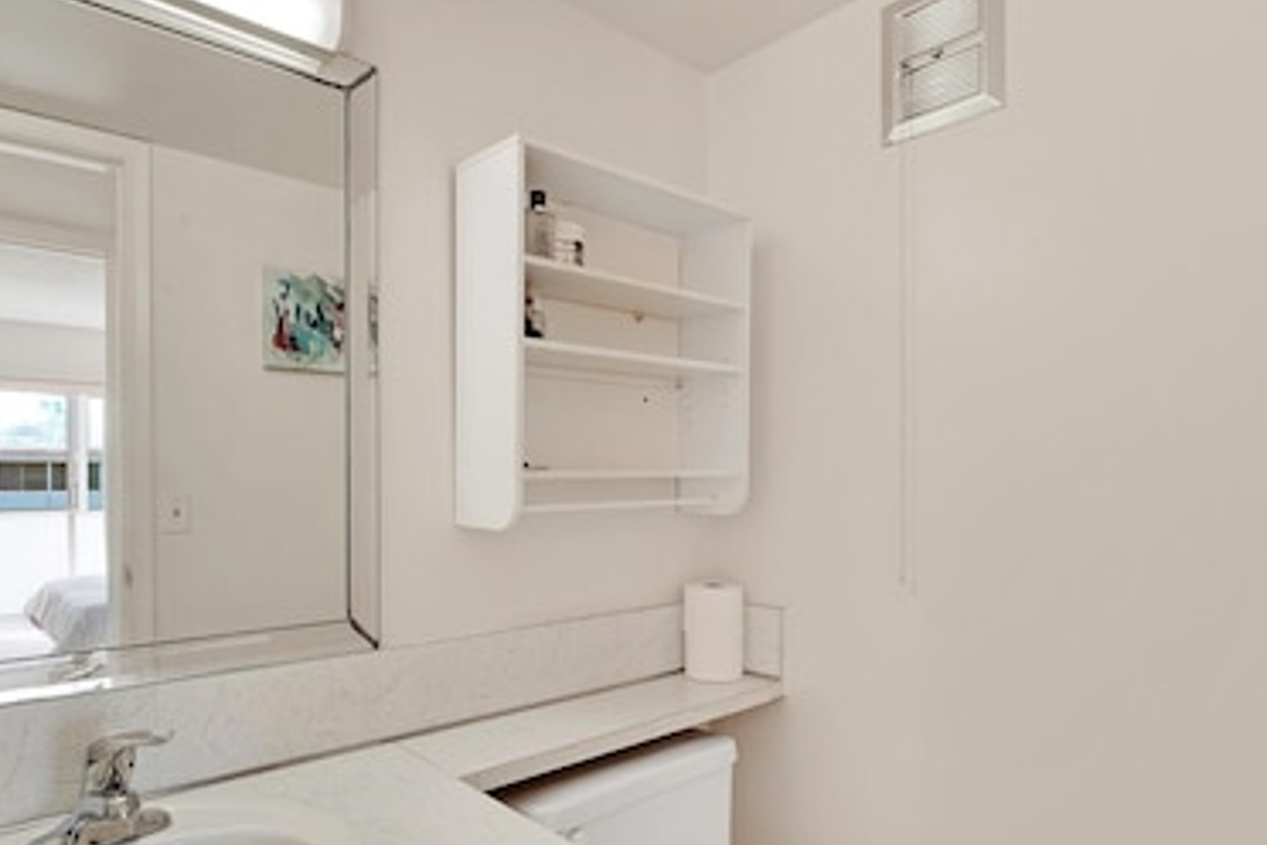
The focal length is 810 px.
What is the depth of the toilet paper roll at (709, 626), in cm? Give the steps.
Edge pixels: (713, 581), (713, 684)
Real size ≈ 22.6 cm
Apparent size = 684 - 581 = 103 px
Depth = focal length · real size / apparent size = 810 · 22.6 / 103 = 177.7 cm
